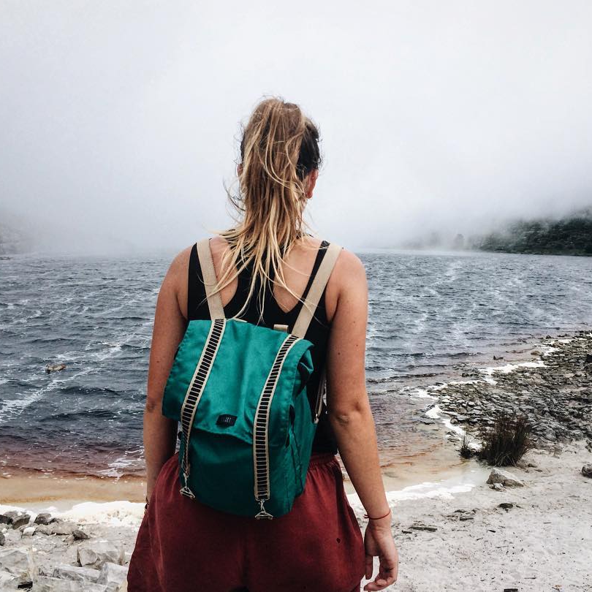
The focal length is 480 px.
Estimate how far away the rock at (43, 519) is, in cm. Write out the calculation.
Edges: (35, 518), (56, 519)
True size ≈ 29.5 cm
Size in pixels = √((56 - 35)² + (519 - 518)²) = 21 px
Depth = focal length · true size / size in pixels = 480 · 29.5 / 21 = 674.3 cm
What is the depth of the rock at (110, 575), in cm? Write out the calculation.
Edges: (97, 581), (126, 581)
True size ≈ 26.8 cm
Size in pixels = 126 - 97 = 29 px
Depth = focal length · true size / size in pixels = 480 · 26.8 / 29 = 443.6 cm
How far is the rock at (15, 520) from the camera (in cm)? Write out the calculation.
Edges: (2, 515), (30, 517)
True size ≈ 39.5 cm
Size in pixels = √((30 - 2)² + (517 - 515)²) = 28 px
Depth = focal length · true size / size in pixels = 480 · 39.5 / 28 = 677.1 cm
